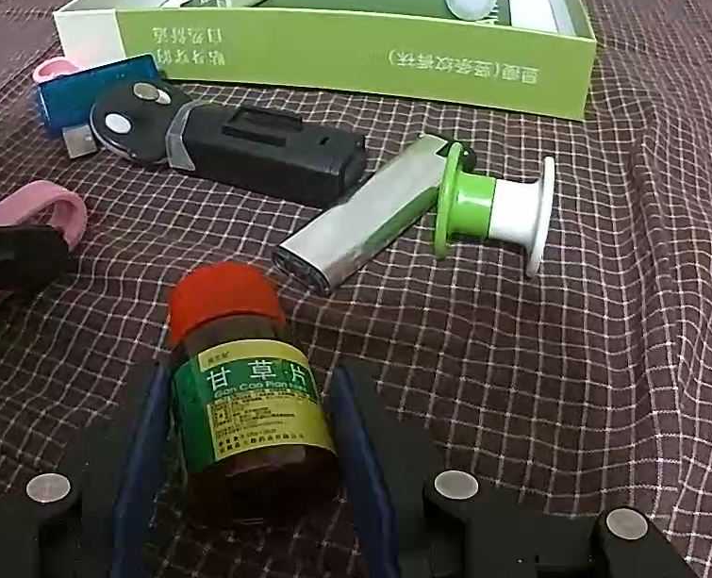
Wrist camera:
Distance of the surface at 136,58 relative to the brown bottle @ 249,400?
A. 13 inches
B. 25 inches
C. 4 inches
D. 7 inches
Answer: D. 7 inches
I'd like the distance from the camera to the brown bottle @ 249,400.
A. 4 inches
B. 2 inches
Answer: A. 4 inches
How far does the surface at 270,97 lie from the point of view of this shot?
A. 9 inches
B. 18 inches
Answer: A. 9 inches
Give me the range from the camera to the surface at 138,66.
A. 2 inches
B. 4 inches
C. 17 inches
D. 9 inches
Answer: D. 9 inches
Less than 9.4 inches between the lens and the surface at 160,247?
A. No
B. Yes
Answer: B. Yes
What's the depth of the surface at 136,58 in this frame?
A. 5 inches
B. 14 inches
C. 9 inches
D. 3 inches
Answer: C. 9 inches
